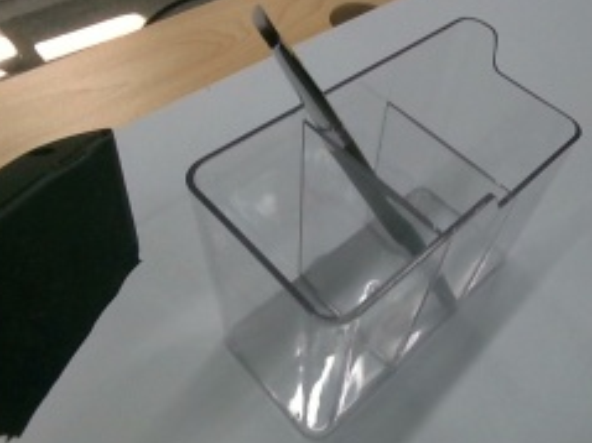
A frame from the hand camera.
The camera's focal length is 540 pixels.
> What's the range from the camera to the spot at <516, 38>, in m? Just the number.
0.358
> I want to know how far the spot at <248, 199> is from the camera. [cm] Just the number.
17.4
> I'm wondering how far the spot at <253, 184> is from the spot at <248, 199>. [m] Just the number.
0.006
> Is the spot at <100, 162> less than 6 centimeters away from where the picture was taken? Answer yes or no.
No.
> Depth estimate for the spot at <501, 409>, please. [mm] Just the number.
208
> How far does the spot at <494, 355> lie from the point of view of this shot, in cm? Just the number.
22.1
